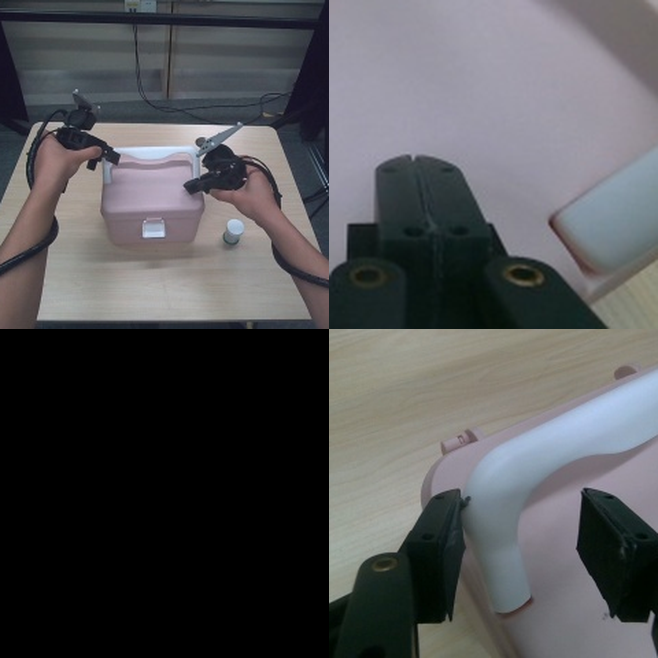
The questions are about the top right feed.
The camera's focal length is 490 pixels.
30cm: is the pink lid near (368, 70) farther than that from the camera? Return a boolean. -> False
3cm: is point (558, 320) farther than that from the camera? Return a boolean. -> True
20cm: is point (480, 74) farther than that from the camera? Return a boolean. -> False
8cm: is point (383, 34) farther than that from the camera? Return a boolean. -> True
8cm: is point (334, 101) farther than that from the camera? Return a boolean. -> True
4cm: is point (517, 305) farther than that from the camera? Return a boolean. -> True
